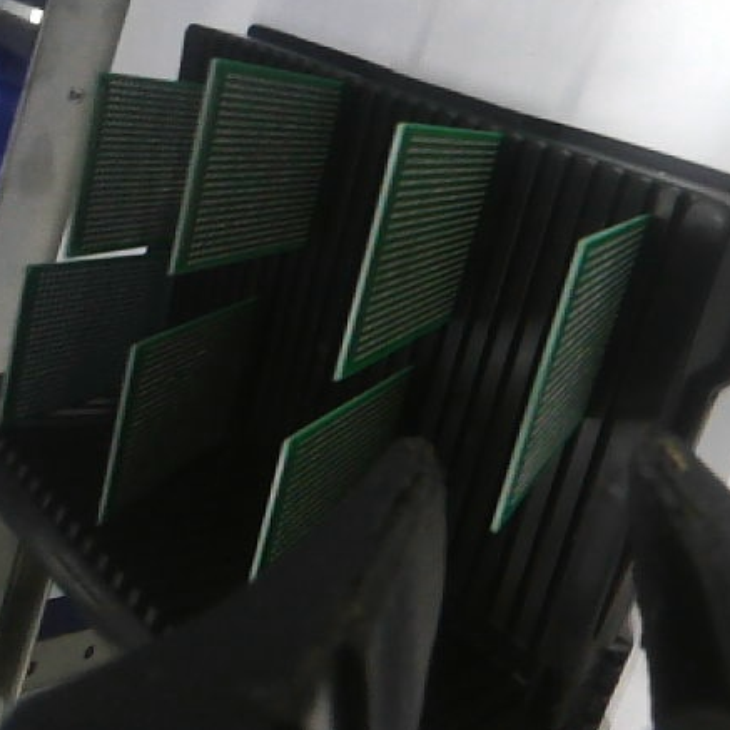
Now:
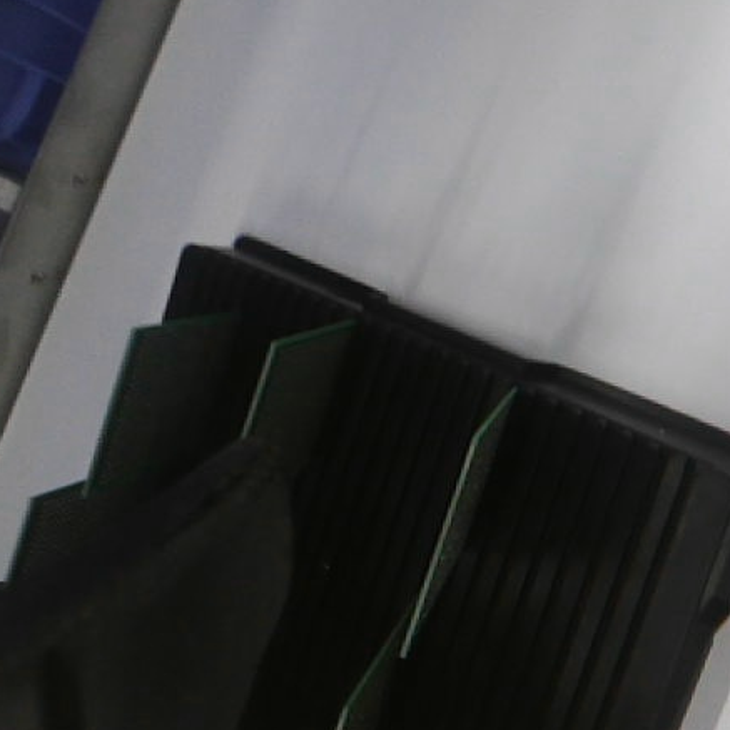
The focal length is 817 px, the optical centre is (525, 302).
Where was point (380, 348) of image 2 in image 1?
[368, 111]
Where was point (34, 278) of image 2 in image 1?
[72, 93]
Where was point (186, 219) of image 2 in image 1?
[205, 15]
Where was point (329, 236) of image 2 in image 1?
[335, 16]
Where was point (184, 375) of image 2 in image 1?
[170, 143]
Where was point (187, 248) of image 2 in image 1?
[192, 27]
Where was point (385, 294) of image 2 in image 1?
[389, 68]
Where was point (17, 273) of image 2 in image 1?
[53, 86]
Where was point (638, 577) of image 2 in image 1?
[625, 327]
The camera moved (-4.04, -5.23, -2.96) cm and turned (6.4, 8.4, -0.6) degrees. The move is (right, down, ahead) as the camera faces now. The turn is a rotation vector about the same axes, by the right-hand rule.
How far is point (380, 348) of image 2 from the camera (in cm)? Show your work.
In image 1: (368, 111)
Lens distortion: small
With the camera's turn undone = (368, 111) rotated by (-6.4, -8.4, 0.6) degrees = (245, 197)
Shift in y = 197 - 348 = -151 px
Pixels from centre = 197 - 302 = -105 px
Depth = (focal length × move down - pixels from centre × move ahead) / shift = (817 × (-5.23) - (-105) × (-2.96)) / (-151) = (-4272.91 - 310.8) / (-151) = -4583.71 / (-151) = 30.4 cm
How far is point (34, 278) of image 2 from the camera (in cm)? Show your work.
In image 1: (72, 93)
Lens distortion: small
With the camera's turn undone = (72, 93) rotated by (-6.4, -8.4, 0.6) degrees = (-84, 167)
Shift in x = -84 - 34 = -118 px
Pixels from centre = -84 - 525 = -609 px
Depth = (focal length × move right - pixels from centre × move ahead) / shift = (817 × (-4.04) - (-609) × (-2.96)) / (-118) = (-3300.68 - 1802.64) / (-118) = -5103.32 / (-118) = 43.2 cm
